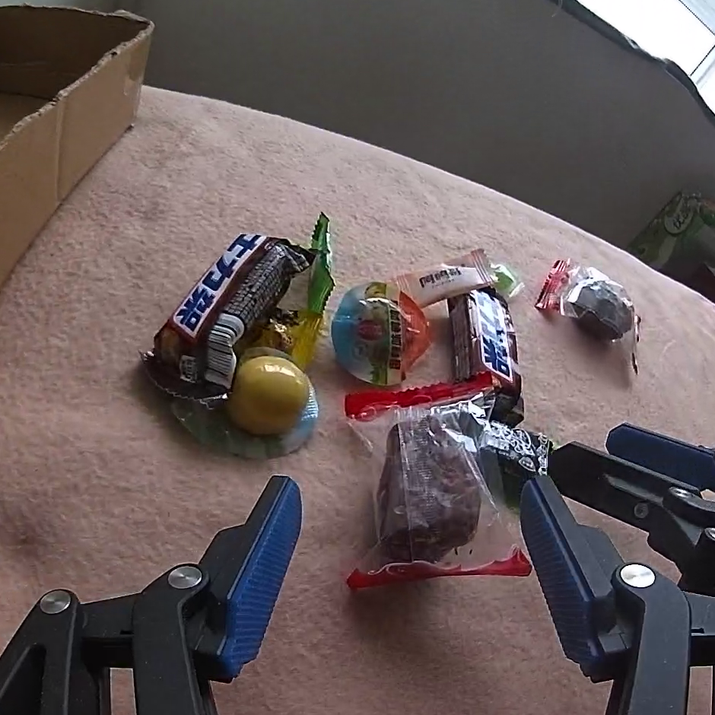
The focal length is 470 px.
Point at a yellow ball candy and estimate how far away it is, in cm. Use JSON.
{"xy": [269, 392], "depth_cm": 14.7}
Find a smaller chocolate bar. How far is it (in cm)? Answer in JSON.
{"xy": [481, 323], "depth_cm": 21.2}
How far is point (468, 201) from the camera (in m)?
0.316
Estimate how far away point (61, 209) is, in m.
0.162
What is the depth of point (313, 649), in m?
0.118
